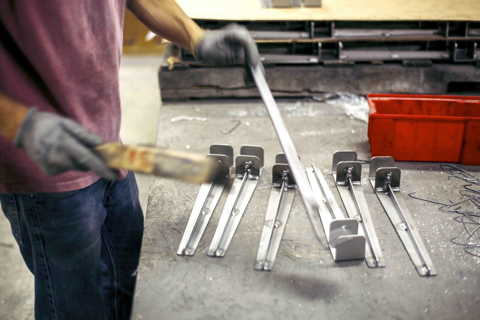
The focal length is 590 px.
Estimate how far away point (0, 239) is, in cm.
193.8
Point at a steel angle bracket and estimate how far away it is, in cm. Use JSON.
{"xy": [399, 211], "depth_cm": 130.6}
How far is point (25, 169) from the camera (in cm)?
108.2
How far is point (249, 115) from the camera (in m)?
1.857
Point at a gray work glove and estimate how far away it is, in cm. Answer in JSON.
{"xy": [60, 145], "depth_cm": 96.7}
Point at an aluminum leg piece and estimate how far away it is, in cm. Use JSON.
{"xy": [287, 146], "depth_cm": 121.3}
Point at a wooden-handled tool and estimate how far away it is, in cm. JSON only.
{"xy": [159, 162], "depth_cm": 98.1}
